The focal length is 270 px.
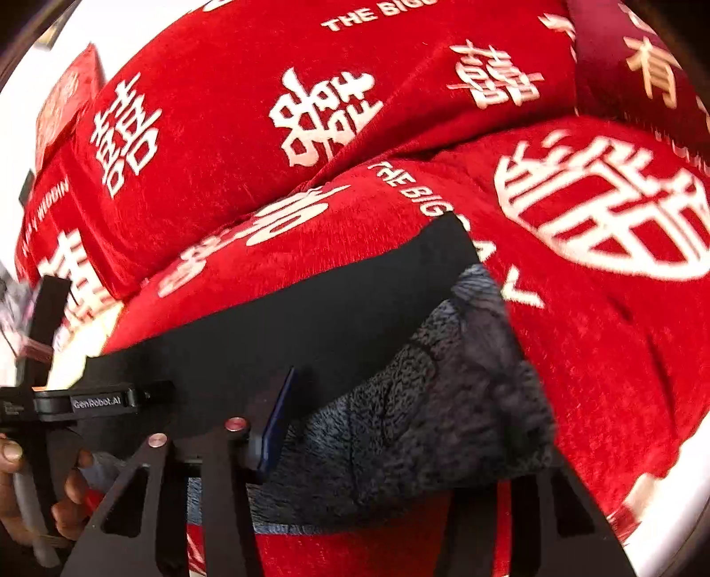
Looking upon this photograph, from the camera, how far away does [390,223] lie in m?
0.230

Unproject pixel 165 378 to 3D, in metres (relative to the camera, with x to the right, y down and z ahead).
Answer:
(-0.155, 0.064, 0.188)

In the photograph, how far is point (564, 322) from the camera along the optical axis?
111mm

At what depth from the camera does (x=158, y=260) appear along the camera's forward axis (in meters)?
0.492

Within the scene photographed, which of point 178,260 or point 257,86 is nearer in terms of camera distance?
point 257,86

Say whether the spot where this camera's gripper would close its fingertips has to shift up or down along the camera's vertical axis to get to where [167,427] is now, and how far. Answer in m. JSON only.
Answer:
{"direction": "down", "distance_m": 0.060}

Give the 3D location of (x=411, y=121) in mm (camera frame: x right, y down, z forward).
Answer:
(91, -259, 326)

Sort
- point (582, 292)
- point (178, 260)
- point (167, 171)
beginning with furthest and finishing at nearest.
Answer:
point (178, 260) > point (167, 171) > point (582, 292)

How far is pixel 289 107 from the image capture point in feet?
1.091

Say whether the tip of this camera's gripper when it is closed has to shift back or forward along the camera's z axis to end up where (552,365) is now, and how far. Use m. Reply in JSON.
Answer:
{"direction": "back", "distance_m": 0.029}

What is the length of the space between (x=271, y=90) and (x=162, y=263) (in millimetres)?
421

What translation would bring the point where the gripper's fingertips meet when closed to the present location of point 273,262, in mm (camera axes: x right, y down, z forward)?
(-73, -74, 125)

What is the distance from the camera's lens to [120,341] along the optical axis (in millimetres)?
333

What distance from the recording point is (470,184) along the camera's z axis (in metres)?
0.265

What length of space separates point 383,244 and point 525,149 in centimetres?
23.1

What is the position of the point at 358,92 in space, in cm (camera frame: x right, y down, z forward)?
(1.5, -31.3, 32.4)

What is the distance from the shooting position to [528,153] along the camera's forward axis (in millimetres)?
232

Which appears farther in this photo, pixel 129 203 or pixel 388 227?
pixel 129 203

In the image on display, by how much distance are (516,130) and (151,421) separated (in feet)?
1.770

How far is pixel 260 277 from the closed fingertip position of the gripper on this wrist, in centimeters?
15.1

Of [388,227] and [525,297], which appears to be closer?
[525,297]

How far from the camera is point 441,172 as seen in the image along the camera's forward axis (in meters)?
0.298

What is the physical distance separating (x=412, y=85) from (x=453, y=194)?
20.6cm

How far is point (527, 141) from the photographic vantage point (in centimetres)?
24.7

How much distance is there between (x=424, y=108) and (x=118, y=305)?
0.783 meters

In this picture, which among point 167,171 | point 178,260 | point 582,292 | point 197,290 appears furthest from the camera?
point 178,260

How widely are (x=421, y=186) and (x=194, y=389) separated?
291 millimetres
